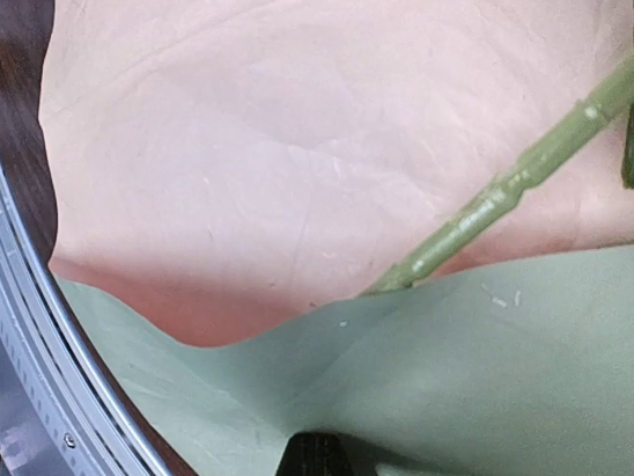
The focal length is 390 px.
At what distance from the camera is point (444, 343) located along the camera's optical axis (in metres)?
0.07

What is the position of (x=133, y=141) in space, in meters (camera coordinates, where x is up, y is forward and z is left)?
(0.029, 0.108, 0.056)

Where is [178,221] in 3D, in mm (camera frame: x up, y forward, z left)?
(4, 102, 38)

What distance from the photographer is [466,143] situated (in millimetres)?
65

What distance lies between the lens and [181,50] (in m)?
0.09

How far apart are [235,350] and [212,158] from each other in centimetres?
4.9

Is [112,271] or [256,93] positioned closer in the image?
[256,93]

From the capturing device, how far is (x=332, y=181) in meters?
0.08

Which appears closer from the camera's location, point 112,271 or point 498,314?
point 498,314

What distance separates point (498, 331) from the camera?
2.62 inches

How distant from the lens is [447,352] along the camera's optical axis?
2.83 inches

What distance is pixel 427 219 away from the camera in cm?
7.1

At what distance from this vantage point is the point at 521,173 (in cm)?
6.1

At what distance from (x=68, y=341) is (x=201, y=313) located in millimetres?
110

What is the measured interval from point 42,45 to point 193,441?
0.19 m

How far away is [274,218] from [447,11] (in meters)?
0.06

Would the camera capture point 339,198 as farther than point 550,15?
Yes

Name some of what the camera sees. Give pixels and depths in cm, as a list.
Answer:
- paper (281, 140): 8.3 cm
